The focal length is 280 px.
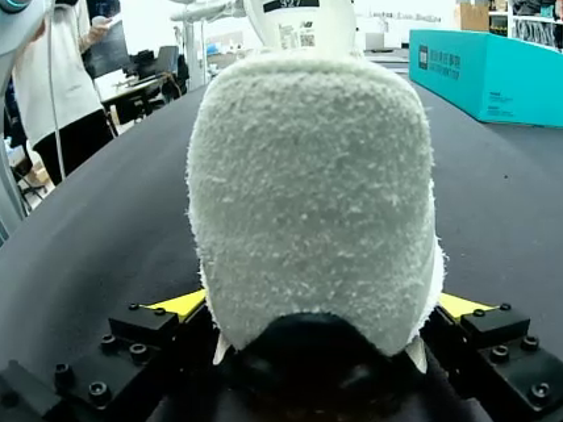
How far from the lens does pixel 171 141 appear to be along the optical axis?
15.32 inches

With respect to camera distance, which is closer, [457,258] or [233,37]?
[457,258]

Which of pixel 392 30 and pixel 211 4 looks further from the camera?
pixel 392 30

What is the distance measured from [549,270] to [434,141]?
8.25 inches

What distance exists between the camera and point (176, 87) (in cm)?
210.1

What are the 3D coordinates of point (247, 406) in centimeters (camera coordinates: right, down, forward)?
(-1.7, 8.4, 9.7)

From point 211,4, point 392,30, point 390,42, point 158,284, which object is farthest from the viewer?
point 392,30

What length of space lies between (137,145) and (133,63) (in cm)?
430.6

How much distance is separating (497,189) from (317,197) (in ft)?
0.726

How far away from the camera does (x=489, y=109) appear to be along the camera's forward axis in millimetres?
303

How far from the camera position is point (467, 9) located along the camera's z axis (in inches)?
62.98

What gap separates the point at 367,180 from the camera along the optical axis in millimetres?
53

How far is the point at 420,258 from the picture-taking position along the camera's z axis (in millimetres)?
61

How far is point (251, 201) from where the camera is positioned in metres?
0.058

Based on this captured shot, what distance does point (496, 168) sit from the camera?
21.2 centimetres

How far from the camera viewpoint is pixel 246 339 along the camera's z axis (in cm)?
6.9

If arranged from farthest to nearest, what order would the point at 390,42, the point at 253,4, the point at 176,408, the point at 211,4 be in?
the point at 390,42
the point at 211,4
the point at 253,4
the point at 176,408

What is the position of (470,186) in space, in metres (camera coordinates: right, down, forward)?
(0.161, -0.020, 0.197)

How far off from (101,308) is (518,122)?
554 millimetres

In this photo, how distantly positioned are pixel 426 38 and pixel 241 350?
0.638 meters

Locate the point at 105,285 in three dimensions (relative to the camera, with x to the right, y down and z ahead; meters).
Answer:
(-0.126, 0.054, 0.162)

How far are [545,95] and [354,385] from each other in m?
0.504

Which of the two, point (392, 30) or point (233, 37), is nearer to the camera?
point (392, 30)
